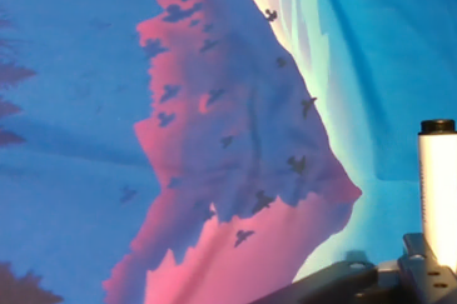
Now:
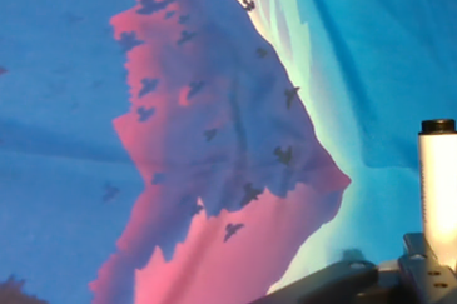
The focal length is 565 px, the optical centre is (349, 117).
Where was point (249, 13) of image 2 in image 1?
[271, 23]
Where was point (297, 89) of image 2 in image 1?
[314, 99]
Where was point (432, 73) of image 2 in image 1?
[451, 87]
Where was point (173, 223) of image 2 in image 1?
[186, 227]
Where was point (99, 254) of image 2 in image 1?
[113, 254]
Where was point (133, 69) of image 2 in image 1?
[156, 75]
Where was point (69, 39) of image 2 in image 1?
[97, 44]
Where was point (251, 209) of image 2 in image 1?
[262, 217]
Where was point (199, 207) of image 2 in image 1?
[212, 212]
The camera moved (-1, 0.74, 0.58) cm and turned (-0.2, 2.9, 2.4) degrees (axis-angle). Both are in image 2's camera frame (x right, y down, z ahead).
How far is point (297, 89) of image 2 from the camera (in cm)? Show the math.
Match in image 1: (314, 99)
Lens distortion: small
Without the rotation = (314, 99) rotated by (0.2, -2.9, -2.4) degrees = (284, 99)
Shift in x = 284 − 297 = -13 px
Pixels from centre = 284 − 349 = -65 px
Depth = (focal length × move right − pixels from centre × move ahead) ÷ shift = (565 × (-1) − (-65) × 0.58) ÷ (-13) = (-565 − (-37.7)) ÷ (-13) = -527.3 ÷ (-13) = 40.6 cm
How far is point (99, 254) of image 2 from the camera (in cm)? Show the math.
Match in image 1: (113, 254)
Lens distortion: small
Without the rotation = (113, 254) rotated by (0.2, -2.9, -2.4) degrees = (85, 266)
Shift in x = 85 − 99 = -14 px
Pixels from centre = 85 − 349 = -264 px
Depth = (focal length × move right − pixels from centre × move ahead) ÷ shift = (565 × (-1) − (-264) × 0.58) ÷ (-14) = (-565 − (-153.12)) ÷ (-14) = -411.88 ÷ (-14) = 29.4 cm
